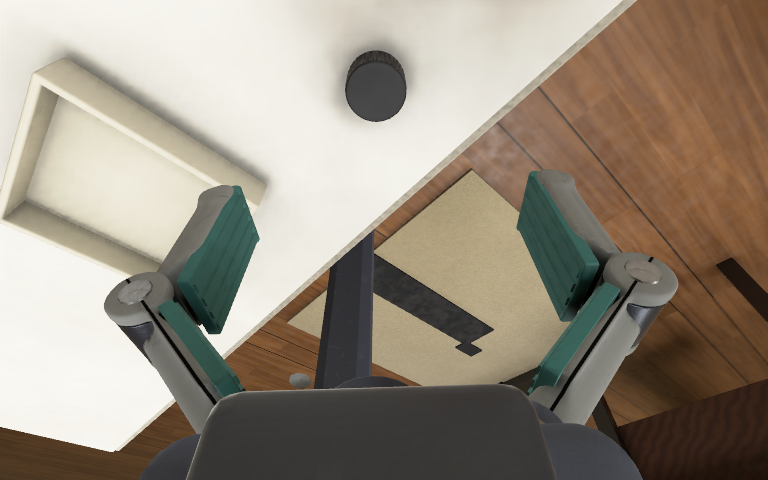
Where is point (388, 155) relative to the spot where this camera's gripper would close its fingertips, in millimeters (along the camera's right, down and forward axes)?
(2, -41, 105)

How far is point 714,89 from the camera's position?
106.9cm

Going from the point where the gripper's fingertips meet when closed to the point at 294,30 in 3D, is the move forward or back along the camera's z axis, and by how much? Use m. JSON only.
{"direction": "forward", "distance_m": 0.057}

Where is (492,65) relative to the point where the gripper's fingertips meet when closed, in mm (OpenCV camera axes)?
(58, -82, 69)

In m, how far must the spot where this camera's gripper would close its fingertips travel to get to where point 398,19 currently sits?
0.112

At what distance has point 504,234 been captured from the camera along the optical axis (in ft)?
4.605

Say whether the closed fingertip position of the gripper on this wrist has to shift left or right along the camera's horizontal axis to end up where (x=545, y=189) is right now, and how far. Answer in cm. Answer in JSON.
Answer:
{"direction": "right", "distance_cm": 5.0}

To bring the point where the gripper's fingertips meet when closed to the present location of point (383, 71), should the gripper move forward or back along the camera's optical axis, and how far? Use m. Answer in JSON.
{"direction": "forward", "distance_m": 0.053}

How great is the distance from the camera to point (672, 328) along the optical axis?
1840 mm

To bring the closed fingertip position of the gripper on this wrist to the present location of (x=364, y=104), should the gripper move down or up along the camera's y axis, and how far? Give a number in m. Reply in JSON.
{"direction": "up", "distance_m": 0.059}

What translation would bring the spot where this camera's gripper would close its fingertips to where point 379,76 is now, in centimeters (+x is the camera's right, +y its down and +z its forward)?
(-0.3, -7.0, 5.5)

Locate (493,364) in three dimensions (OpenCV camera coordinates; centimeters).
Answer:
(58.2, 66.2, 201.8)

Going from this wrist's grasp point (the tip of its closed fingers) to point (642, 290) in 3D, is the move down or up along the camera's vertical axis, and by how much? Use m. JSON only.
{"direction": "down", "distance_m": 0.024}

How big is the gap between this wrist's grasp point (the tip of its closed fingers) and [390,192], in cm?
12.5

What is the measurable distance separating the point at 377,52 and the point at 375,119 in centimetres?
3.3

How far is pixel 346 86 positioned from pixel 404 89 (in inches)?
1.17

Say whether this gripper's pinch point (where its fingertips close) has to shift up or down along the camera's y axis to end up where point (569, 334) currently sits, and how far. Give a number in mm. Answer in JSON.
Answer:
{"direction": "down", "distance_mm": 32}

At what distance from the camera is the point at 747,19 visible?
3.125 ft

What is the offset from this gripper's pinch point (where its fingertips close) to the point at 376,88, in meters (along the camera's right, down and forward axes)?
(-0.004, -0.065, 0.059)

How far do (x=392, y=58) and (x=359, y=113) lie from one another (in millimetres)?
32
